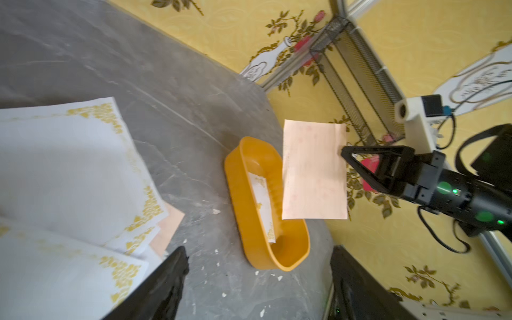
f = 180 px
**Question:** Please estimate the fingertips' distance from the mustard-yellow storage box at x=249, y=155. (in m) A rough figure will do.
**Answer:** 0.34 m

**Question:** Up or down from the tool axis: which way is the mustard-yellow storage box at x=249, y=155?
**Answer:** down

